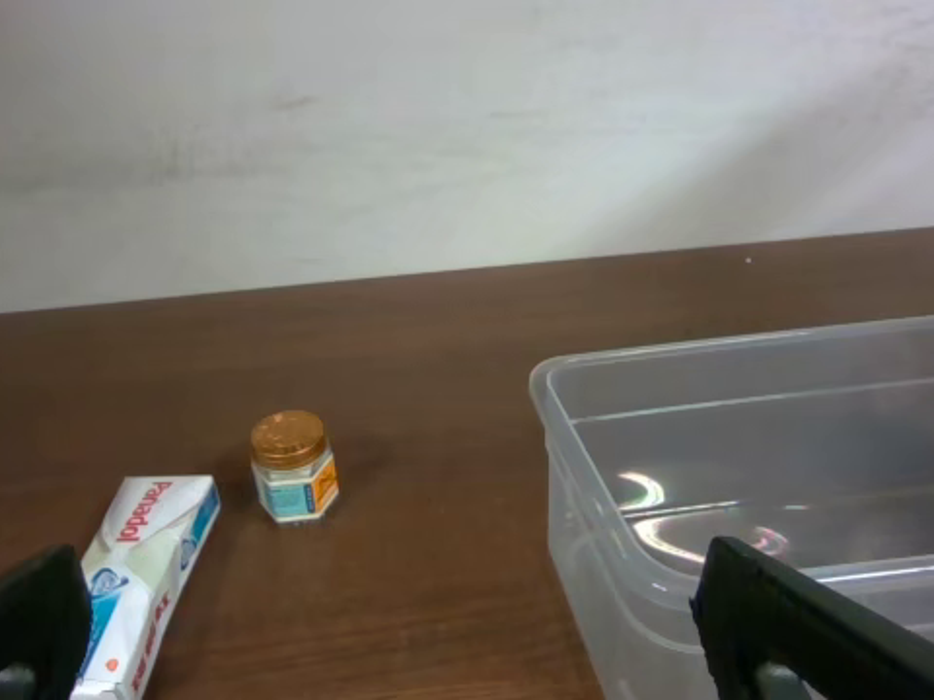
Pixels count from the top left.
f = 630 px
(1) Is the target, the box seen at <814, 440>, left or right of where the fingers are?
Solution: right
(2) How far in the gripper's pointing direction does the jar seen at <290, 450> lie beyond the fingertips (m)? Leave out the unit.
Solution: 0.196
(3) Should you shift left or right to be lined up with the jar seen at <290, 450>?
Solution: left
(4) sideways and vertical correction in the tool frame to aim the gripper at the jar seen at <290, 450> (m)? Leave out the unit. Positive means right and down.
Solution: [-0.055, 0.114]
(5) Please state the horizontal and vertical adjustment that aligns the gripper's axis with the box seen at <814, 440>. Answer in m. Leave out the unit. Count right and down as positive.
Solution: [0.205, 0.103]
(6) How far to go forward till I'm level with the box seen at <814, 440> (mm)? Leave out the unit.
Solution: 188
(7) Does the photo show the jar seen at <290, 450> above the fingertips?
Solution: yes
